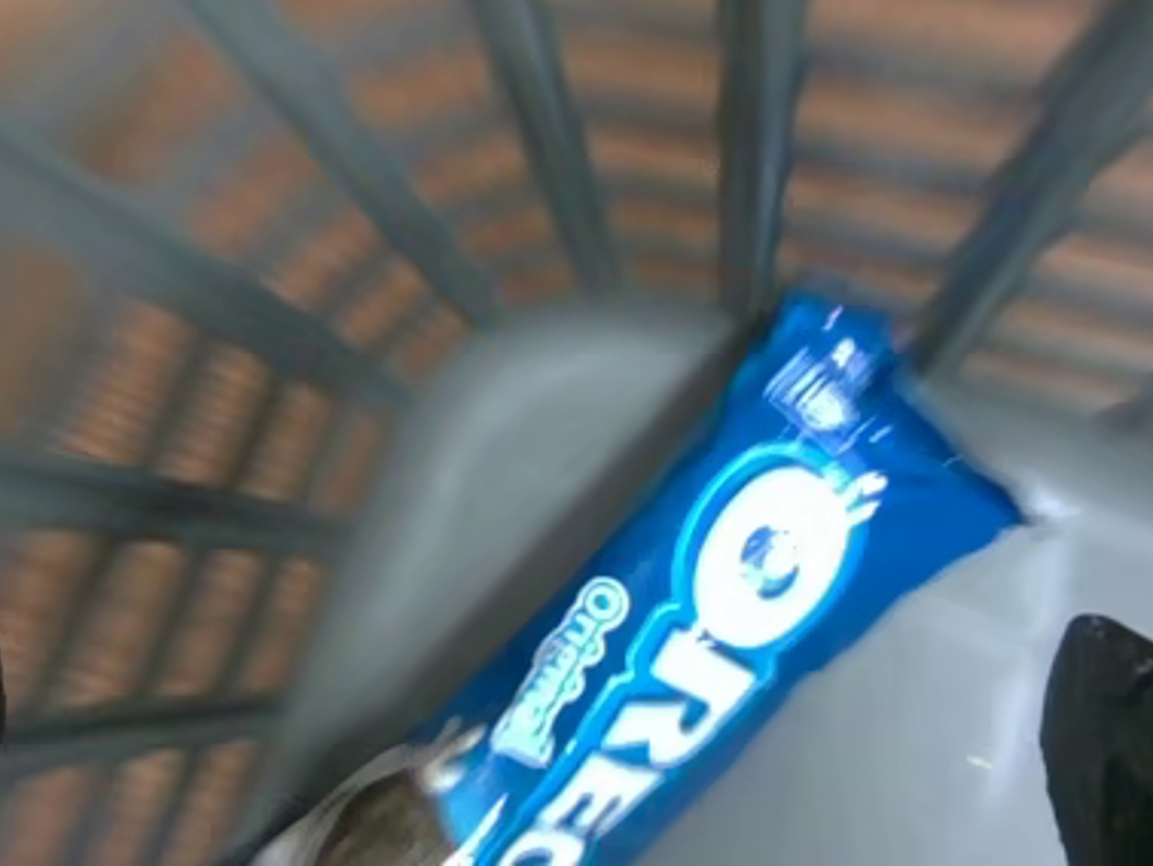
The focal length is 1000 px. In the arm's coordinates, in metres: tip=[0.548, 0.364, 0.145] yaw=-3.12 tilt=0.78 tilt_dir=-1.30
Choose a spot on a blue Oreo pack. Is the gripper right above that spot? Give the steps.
Blue Oreo pack: at (730, 593)
Going straight down, the gripper lands at: (600, 650)
Offset right in the picture ≈ 0.021 m
Offset up in the picture ≈ 0.010 m
Picture right, in the arm's axes = (cos(yaw), sin(yaw)) = (cos(-3.12), sin(-3.12)) = (-1.000, -0.022)
Picture up, in the arm's axes = (-sin(yaw), cos(yaw)) = (0.022, -1.000)
Move = offset right × picture right + offset up × picture up = 0.021 × (-1.000, -0.022) + 0.010 × (0.022, -1.000) = (-0.021, -0.010) m
Goal = tip + move = (0.548, 0.364) + (-0.021, -0.010) = (0.527, 0.354) m
Length of the move = √((-0.021)² + (-0.010)²) = 0.023 m
Lined up (within 0.02 m)? 0.023 ≥ 0.02, so no
